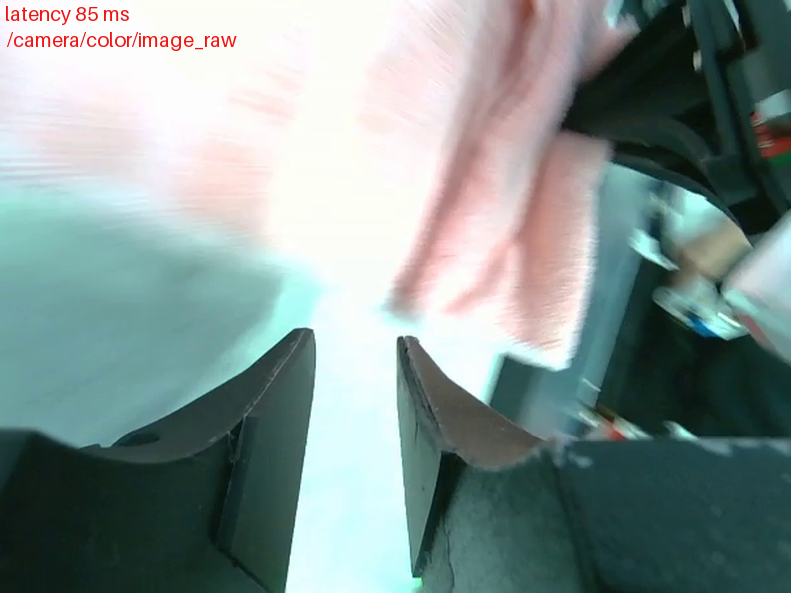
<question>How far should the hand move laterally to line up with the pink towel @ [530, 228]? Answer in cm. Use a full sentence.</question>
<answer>In the left-right direction, the pink towel @ [530, 228] is displaced from the claw by 8.7 cm to the right.</answer>
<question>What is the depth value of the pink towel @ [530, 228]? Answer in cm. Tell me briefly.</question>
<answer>The pink towel @ [530, 228] is at a depth of 26.7 cm.</answer>
